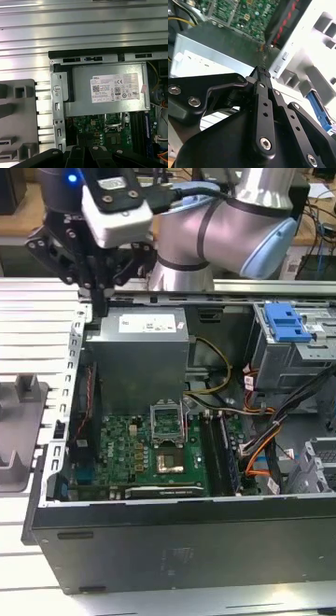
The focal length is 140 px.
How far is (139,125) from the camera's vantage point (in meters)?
0.363

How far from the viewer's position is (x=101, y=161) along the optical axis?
91 millimetres

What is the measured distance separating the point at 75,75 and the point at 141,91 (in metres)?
0.109

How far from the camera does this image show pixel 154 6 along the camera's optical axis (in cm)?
41.2

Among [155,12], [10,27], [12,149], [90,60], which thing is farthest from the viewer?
[155,12]

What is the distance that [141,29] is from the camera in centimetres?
40.4

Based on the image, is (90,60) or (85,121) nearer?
(90,60)

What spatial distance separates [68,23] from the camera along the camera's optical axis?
0.387 meters

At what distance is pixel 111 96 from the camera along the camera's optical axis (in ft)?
0.732

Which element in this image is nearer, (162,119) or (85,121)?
(85,121)

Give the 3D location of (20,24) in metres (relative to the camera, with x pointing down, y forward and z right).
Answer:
(-0.167, 0.375, -0.175)

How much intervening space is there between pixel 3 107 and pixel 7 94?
56 mm

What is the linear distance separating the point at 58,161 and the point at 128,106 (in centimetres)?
15.3

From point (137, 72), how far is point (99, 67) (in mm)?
62

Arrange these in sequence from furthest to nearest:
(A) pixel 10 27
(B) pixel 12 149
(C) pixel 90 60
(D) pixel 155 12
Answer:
1. (D) pixel 155 12
2. (A) pixel 10 27
3. (B) pixel 12 149
4. (C) pixel 90 60

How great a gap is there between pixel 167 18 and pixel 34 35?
0.382 m

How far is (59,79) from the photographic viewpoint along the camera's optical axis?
20.5 cm

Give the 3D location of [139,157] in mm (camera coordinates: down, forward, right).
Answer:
(56, 106, 41)

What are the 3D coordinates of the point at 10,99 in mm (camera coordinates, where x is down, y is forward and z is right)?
(41, 354, -194)

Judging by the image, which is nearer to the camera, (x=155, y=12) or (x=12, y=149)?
(x=12, y=149)

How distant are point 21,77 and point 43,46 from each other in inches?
4.15

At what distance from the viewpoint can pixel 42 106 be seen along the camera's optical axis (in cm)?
36.6

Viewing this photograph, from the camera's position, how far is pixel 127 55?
21.9 centimetres
